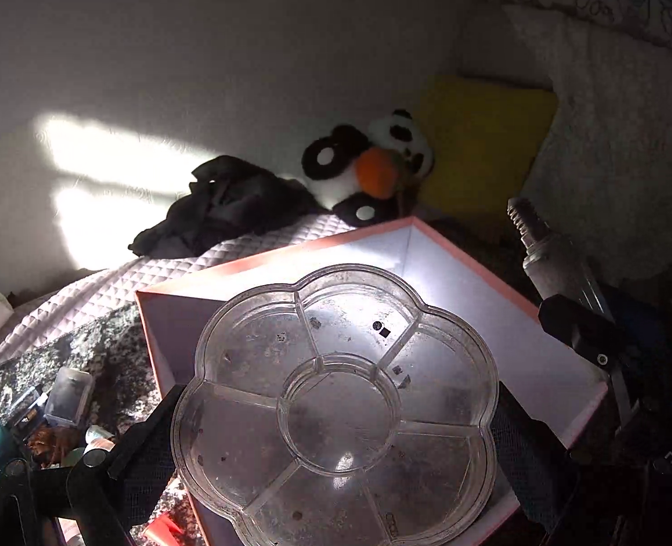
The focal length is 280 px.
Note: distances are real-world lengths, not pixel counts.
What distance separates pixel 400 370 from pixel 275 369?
0.127 feet

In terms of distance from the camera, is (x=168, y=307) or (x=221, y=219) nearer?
(x=168, y=307)

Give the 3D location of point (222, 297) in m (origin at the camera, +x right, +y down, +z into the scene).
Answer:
(-0.119, 0.025, 0.319)

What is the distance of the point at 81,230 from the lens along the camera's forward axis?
51.0 centimetres

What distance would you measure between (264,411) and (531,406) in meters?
0.341

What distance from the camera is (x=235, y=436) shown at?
0.273 feet

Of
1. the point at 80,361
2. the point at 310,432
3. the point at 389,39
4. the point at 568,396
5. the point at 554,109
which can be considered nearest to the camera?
the point at 310,432

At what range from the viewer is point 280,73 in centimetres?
59.2

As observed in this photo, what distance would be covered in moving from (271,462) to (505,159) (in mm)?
756

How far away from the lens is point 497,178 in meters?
0.652

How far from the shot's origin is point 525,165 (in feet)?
2.023

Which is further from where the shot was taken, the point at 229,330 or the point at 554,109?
the point at 554,109

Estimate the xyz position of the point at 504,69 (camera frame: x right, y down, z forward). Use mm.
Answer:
(431, -530, 616)

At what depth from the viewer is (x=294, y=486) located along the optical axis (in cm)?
7.6

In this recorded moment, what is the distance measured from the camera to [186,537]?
0.199 metres

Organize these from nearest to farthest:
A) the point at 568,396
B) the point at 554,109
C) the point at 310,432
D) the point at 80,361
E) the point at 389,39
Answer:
the point at 310,432, the point at 568,396, the point at 80,361, the point at 554,109, the point at 389,39

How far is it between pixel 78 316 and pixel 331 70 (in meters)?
0.740

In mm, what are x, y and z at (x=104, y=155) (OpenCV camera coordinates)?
(-454, -234, 473)

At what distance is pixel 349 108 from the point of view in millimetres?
731

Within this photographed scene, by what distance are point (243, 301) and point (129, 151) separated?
603 millimetres

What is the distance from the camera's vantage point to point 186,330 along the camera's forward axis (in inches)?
12.33

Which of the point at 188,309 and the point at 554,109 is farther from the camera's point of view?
the point at 554,109
